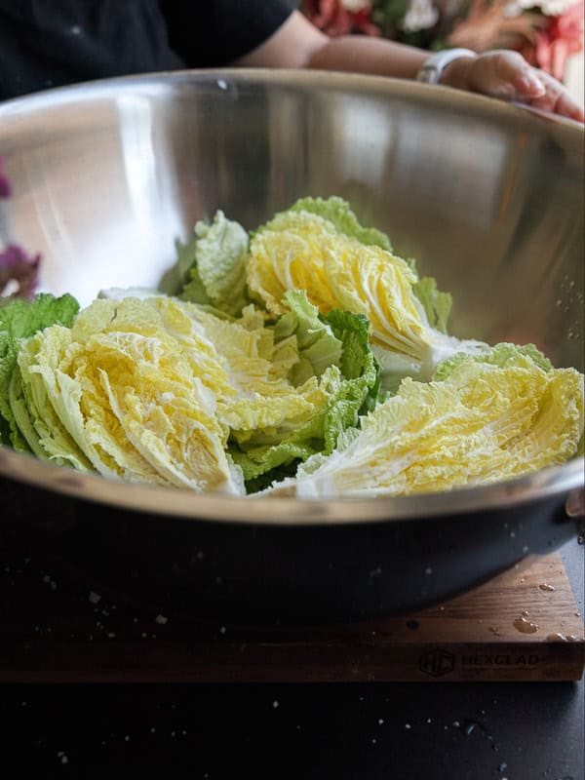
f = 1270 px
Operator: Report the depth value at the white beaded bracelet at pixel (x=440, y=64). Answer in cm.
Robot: 113.7 cm
